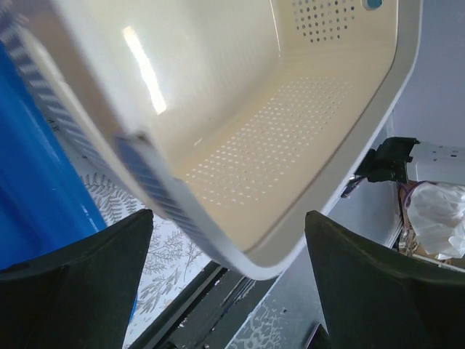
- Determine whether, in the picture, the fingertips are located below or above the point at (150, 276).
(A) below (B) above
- B
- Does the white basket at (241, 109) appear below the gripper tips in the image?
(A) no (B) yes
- A
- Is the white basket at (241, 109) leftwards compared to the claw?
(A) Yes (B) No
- B
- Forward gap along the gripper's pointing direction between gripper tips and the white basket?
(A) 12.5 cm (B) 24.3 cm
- B
